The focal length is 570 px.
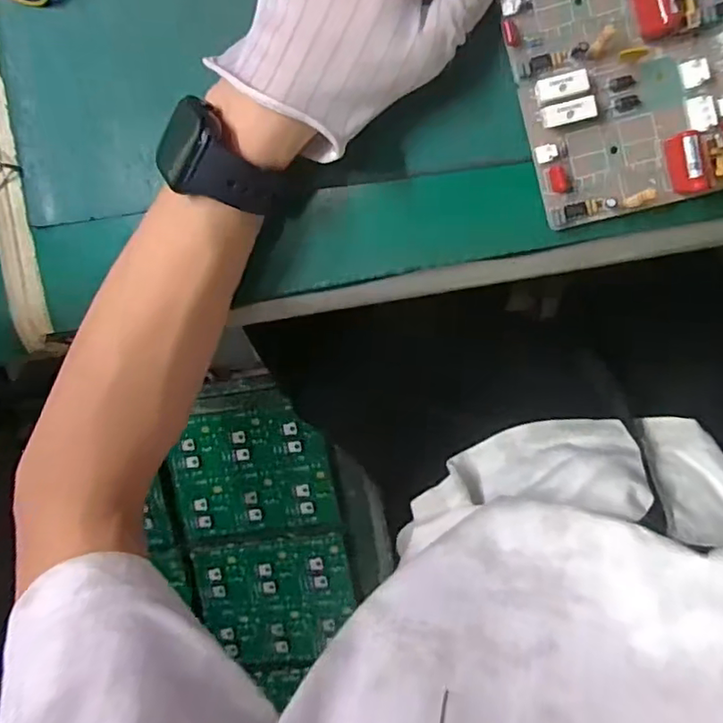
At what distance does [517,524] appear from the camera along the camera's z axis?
37.9cm

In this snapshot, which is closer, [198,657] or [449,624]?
[198,657]

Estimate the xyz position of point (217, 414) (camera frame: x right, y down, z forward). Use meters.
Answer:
(-0.204, 0.065, 0.838)

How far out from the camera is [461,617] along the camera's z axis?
0.339 metres

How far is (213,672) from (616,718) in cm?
18.6

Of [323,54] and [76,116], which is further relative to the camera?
[76,116]

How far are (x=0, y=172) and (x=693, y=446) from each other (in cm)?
48.3

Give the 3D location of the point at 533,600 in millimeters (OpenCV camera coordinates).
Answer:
(94, 126, 348)

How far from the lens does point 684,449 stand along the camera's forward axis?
1.403 ft

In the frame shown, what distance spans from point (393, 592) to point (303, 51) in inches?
11.87

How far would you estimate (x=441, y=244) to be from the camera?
1.180 feet

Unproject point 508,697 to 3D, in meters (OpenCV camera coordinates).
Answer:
(0.070, 0.155, 0.310)

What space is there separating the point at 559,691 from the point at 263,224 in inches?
10.61

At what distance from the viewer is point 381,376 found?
849mm

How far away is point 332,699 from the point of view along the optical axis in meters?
0.315

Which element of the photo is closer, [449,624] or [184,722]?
[184,722]

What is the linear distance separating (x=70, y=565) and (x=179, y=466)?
1.858 feet

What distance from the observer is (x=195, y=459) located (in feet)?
2.767

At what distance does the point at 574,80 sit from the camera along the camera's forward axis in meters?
0.247

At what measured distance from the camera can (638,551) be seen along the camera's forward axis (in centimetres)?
33.5

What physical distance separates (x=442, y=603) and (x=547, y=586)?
0.199ft

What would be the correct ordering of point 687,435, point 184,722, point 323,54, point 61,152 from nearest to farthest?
point 323,54 < point 184,722 < point 61,152 < point 687,435

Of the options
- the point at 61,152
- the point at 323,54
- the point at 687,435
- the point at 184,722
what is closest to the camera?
the point at 323,54
